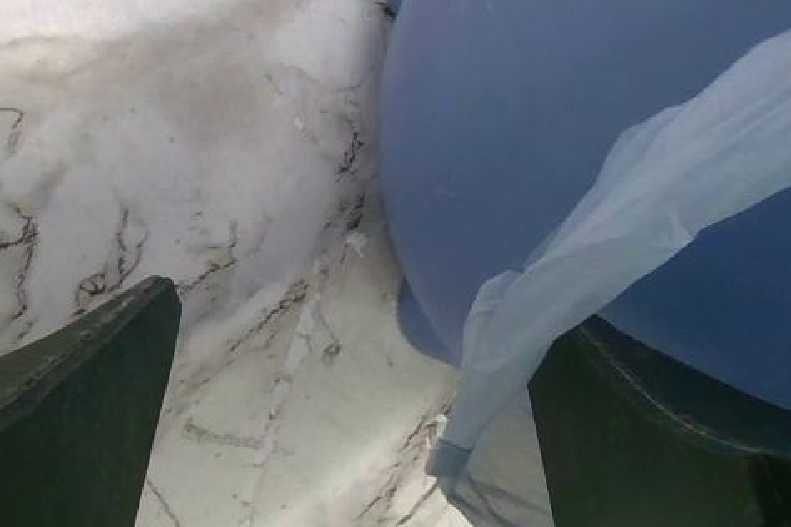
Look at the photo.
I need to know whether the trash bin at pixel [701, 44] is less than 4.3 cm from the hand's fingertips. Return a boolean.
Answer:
false
